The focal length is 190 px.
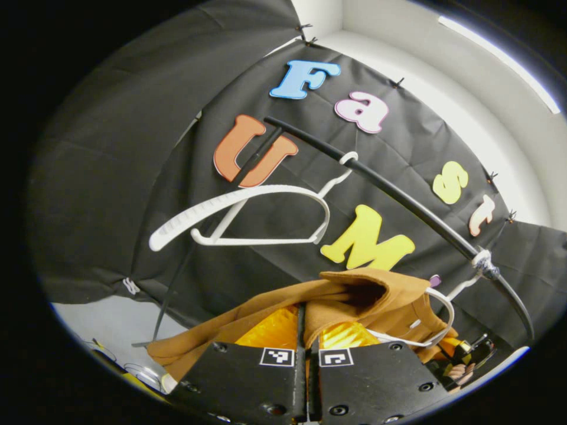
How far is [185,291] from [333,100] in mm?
1256

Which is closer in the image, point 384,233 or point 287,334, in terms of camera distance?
point 287,334

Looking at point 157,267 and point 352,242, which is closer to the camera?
point 352,242

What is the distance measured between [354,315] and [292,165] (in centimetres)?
66.3

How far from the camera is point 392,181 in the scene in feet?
2.091

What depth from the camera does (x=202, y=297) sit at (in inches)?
31.21

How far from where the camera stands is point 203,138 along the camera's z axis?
740mm

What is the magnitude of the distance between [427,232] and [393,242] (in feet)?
0.552

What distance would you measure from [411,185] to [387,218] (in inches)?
7.39

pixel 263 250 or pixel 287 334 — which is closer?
pixel 287 334

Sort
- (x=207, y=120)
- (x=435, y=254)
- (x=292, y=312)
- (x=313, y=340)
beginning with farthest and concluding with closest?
(x=207, y=120), (x=435, y=254), (x=292, y=312), (x=313, y=340)

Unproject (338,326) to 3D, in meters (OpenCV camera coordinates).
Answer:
(0.028, 0.073, 0.084)

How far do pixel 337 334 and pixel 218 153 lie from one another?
0.827m

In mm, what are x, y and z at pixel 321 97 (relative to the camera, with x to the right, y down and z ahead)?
(147, -588, 690)

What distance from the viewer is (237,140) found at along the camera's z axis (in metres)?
0.744

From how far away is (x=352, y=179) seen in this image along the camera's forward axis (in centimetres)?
66.2

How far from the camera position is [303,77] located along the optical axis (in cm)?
69.1

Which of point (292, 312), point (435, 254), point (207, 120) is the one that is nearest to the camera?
point (292, 312)

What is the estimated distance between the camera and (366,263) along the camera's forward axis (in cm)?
65.8

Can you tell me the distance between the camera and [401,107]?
0.620m

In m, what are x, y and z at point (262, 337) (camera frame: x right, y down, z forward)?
(-0.014, 0.074, 0.078)

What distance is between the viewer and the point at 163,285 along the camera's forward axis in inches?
33.00

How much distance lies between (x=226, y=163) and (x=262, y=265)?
499 millimetres
